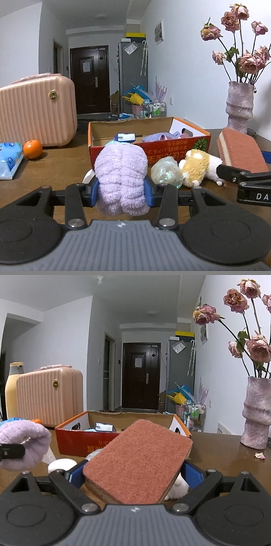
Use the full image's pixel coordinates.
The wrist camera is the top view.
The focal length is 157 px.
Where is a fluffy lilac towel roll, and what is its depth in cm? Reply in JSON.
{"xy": [121, 177], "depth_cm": 13.0}
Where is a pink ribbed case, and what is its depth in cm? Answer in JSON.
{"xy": [35, 110], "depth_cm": 44.1}
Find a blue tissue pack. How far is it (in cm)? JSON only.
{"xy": [1, 160], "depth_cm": 29.7}
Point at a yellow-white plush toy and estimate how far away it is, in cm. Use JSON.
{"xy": [198, 167], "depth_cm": 27.8}
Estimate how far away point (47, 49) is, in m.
2.47
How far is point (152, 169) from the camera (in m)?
0.30
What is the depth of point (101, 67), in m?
4.38
